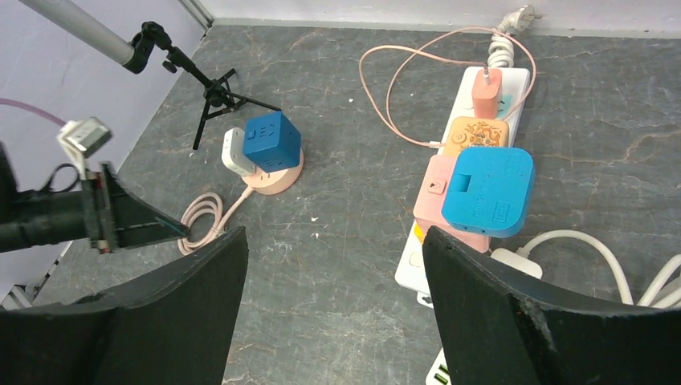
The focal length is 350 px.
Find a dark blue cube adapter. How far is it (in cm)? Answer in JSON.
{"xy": [486, 204], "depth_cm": 24.1}
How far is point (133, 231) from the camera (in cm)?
39.3
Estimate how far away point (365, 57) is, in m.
0.582
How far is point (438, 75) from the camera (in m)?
0.510
